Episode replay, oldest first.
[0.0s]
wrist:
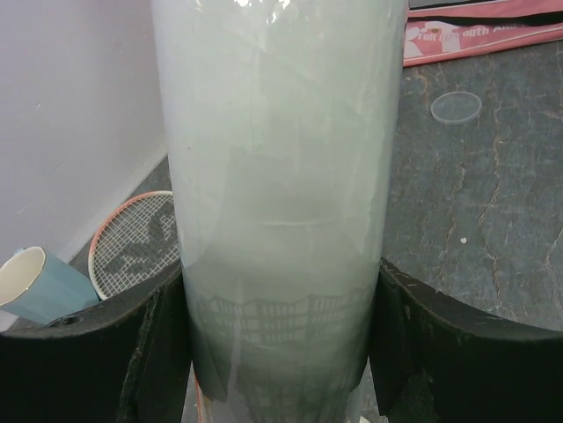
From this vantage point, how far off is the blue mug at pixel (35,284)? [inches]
about 16.0 inches
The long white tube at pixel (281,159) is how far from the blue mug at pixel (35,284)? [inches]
about 17.9 inches
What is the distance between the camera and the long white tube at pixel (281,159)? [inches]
about 3.1 inches
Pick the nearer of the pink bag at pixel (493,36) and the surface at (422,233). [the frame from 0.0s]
the surface at (422,233)
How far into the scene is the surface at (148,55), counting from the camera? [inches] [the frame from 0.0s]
about 25.0 inches
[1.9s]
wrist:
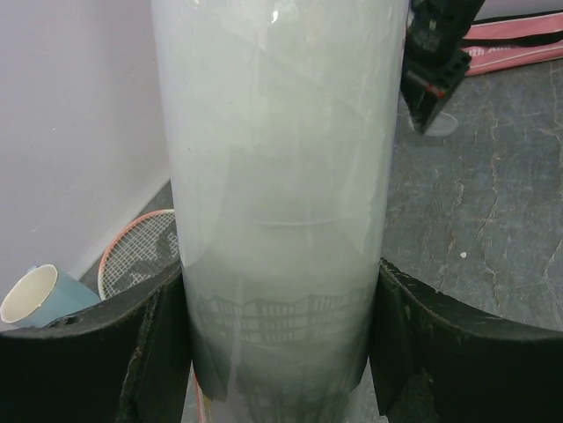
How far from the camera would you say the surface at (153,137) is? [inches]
about 27.1 inches
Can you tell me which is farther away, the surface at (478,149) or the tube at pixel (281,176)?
the surface at (478,149)
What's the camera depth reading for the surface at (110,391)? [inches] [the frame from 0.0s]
about 2.6 inches
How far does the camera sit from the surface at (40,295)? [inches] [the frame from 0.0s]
about 16.3 inches
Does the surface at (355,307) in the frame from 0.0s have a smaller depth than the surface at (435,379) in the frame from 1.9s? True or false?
false
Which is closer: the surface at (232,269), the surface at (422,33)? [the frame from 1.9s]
the surface at (232,269)
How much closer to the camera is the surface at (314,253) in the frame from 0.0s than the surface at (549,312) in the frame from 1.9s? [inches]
9.2 inches
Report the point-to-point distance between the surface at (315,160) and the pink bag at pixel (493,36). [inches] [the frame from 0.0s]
about 25.1 inches
